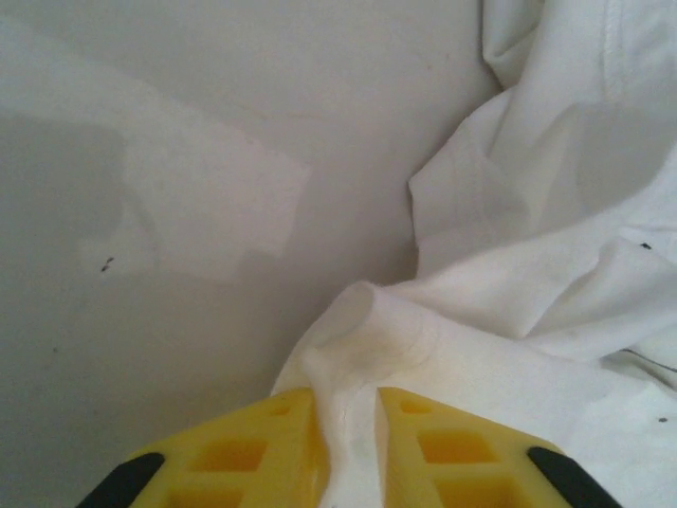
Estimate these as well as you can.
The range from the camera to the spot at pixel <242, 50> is 85 mm.
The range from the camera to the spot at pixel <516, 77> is 138 mm.
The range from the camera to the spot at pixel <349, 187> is 105 mm.
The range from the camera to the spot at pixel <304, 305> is 102 mm.
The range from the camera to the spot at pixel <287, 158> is 94 mm.
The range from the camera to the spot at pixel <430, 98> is 118 mm.
